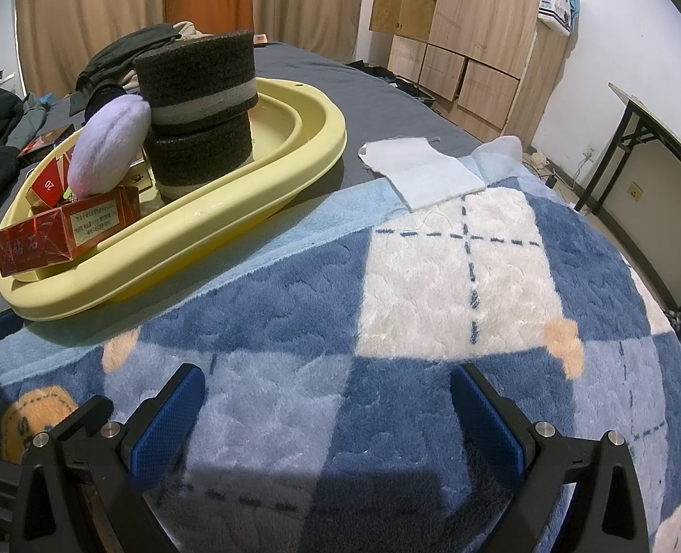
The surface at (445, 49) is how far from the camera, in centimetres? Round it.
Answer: 133 cm.
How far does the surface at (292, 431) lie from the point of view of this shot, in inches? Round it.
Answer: 5 in.
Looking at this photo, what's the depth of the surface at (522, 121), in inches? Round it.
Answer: 52 in.
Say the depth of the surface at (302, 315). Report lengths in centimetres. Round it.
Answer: 17 cm.
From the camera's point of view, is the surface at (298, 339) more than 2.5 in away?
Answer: Yes.
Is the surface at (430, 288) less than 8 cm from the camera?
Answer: No.
